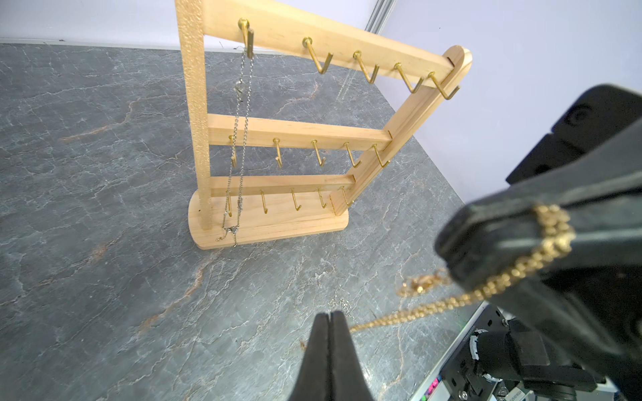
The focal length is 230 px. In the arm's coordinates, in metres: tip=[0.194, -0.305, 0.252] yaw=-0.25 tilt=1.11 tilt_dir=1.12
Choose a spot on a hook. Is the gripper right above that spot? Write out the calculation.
Hook: pixel (357, 53)
Going straight down, the gripper lands at: (324, 325)
Offset right in the picture: about 0.014 m
Offset up in the picture: about 0.165 m
Picture right, in the arm's axes = (cos(yaw), sin(yaw)) = (cos(-0.25), sin(-0.25)) = (0.969, -0.247)
Picture up, in the arm's axes = (-sin(yaw), cos(yaw)) = (0.247, 0.969)
Move = offset right * picture right + offset up * picture up = 0.014 * (0.969, -0.247) + 0.165 * (0.247, 0.969) = (0.054, 0.156) m
New position = tip + move = (0.194, -0.305) + (0.054, 0.156) = (0.248, -0.149) m
Distance to move = sqrt(0.054^2 + 0.156^2) = 0.165 m
Lined up (within 0.02 m)? 0.165 >= 0.02, so no
